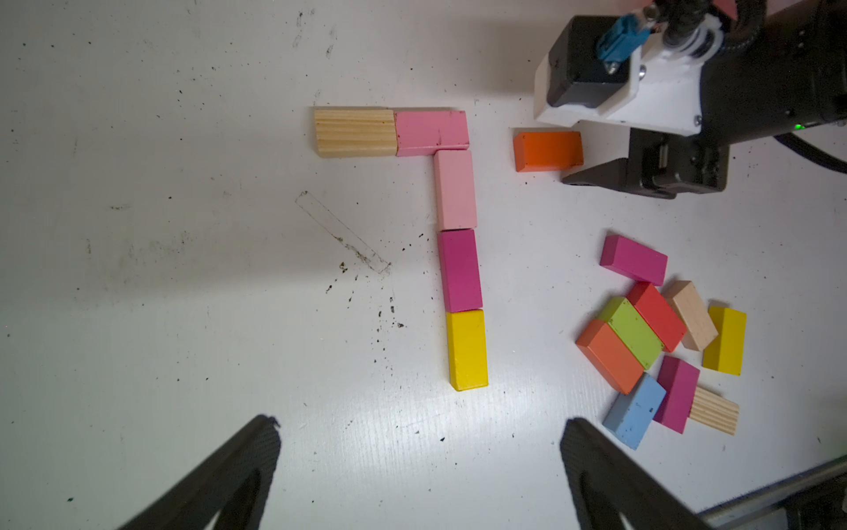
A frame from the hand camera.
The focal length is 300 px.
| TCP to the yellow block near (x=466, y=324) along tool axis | 128 mm |
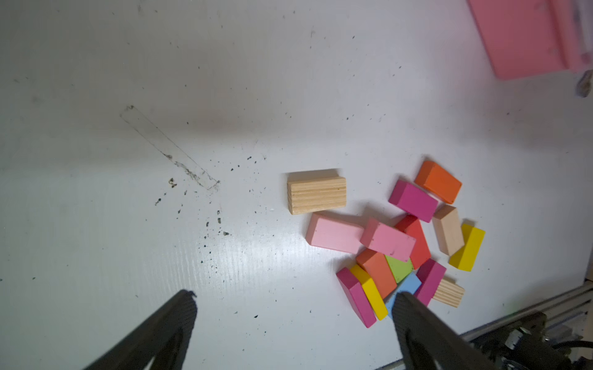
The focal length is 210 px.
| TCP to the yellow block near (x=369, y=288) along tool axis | 92 mm |
